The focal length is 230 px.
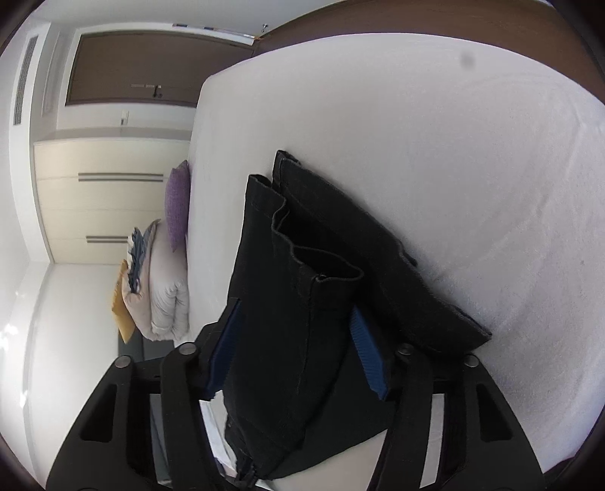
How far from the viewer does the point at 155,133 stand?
192.7 cm

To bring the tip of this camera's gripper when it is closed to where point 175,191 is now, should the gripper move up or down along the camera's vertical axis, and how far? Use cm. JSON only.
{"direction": "up", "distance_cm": 28.8}

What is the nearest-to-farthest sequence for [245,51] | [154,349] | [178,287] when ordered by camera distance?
[178,287] < [154,349] < [245,51]

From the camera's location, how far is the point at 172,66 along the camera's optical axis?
182.4cm

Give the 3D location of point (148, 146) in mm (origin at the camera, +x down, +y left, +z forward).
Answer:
(-995, 1468, 1823)

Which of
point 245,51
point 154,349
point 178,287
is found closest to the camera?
point 178,287

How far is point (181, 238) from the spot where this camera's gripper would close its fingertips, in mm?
1143

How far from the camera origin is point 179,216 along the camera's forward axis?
99.8cm

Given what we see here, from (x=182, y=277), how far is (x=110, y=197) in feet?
5.896

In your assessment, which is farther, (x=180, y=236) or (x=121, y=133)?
(x=121, y=133)

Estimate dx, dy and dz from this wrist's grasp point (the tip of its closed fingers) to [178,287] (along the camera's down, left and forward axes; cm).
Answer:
(14.6, 55.4, 85.7)

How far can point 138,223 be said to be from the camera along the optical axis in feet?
7.061

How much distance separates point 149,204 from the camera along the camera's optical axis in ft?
6.971

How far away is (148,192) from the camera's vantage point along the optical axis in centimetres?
206.3

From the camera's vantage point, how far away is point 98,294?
1868mm

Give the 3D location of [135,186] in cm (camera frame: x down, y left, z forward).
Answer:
(-63.5, 166.1, 195.5)

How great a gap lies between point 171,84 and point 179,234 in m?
2.211

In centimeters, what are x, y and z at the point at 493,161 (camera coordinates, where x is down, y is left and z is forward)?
(-3.2, -7.2, 6.1)

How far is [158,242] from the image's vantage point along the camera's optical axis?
107.3cm

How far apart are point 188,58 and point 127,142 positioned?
1.254 metres

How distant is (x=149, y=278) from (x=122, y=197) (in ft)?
5.296

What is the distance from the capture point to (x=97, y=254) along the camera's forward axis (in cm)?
203.2

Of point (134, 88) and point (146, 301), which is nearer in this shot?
point (146, 301)

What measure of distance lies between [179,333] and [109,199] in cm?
175.2

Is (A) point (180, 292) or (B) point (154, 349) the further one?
(B) point (154, 349)

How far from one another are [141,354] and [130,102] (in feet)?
8.710
